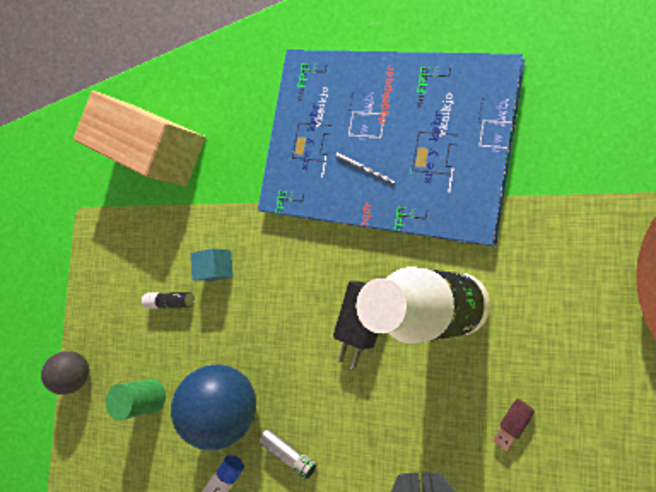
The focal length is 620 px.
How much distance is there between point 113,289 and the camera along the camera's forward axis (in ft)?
2.102

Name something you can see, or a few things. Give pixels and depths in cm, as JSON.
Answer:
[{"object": "charger", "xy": [352, 327], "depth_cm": 48.3}, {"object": "USB stick", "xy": [513, 424], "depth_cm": 42.9}, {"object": "bottle", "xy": [424, 304], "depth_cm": 35.4}, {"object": "book", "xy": [395, 135], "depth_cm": 49.0}]

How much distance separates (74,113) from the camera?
69.5 centimetres

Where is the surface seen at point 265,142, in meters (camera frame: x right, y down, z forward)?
(-0.055, -0.094, 0.568)

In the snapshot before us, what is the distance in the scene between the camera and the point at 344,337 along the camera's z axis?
0.486m

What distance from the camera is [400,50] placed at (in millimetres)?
508

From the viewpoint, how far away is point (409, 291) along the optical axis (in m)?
0.344

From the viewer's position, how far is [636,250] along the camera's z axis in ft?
1.329

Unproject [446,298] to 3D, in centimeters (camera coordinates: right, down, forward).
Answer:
(7.1, 3.1, 37.0)

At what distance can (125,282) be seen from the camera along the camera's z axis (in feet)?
2.079

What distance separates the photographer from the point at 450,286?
384 millimetres

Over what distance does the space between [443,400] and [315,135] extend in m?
0.238
